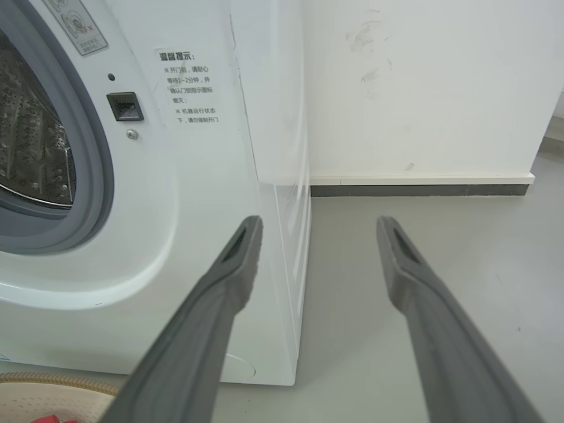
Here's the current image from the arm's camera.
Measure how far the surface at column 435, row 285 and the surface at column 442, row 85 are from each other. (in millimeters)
813
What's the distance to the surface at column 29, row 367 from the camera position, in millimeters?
590
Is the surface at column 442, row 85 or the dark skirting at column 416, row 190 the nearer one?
surface at column 442, row 85
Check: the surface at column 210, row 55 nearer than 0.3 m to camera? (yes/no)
Yes
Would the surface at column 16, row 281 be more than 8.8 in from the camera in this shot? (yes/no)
Yes
